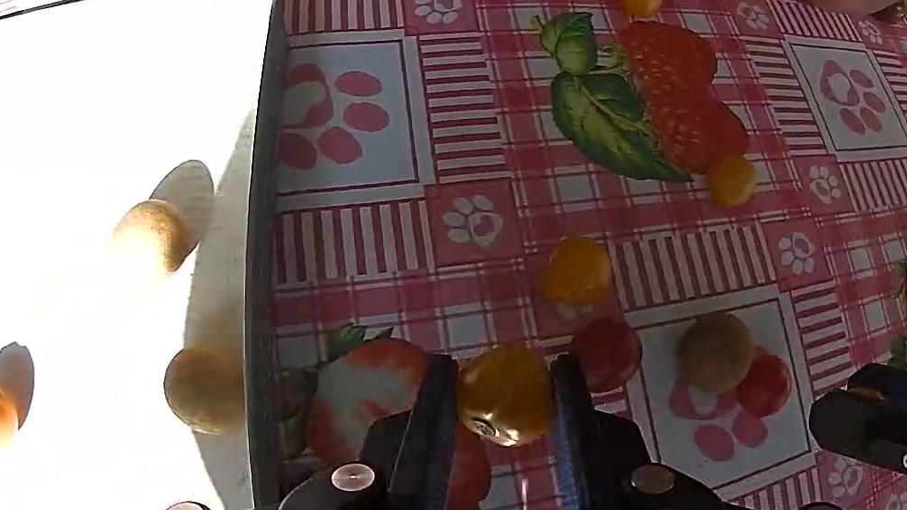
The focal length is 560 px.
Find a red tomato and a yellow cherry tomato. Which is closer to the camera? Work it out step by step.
Red tomato: pixel (607, 347), depth ≈ 16.1 cm
Yellow cherry tomato: pixel (507, 400), depth ≈ 10.8 cm
Compare the depths: 10.8 < 16.1
Closer: yellow cherry tomato
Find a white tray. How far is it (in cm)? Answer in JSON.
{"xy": [118, 93], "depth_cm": 17.2}
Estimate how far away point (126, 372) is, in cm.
14.1
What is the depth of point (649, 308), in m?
0.18
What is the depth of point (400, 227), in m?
0.18
